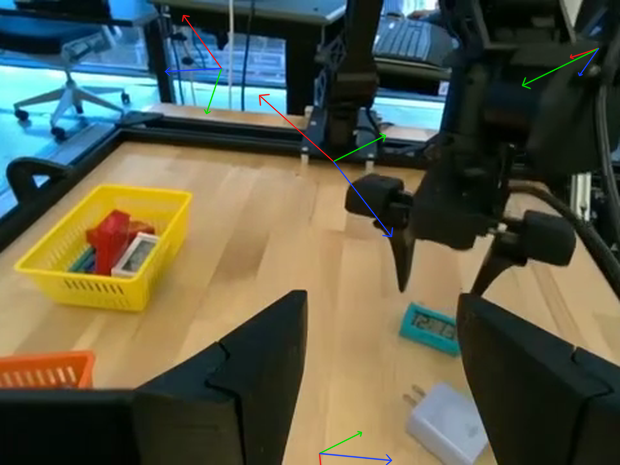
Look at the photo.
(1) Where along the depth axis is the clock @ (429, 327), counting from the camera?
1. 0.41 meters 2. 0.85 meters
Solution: 1
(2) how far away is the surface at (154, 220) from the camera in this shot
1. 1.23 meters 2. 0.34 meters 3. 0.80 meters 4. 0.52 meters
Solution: 4
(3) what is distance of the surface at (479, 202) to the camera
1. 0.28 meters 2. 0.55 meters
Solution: 1
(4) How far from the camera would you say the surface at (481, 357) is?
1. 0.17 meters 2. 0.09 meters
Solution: 2
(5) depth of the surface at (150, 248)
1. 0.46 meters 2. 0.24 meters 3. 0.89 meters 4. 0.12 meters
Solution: 1
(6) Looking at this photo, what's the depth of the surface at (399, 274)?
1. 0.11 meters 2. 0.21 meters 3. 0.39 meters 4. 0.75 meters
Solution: 3
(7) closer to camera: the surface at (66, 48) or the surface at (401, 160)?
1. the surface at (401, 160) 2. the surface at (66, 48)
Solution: 1
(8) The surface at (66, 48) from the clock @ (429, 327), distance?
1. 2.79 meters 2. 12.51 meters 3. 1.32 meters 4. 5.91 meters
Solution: 1
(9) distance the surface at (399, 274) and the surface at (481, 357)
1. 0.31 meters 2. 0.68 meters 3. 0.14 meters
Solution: 1
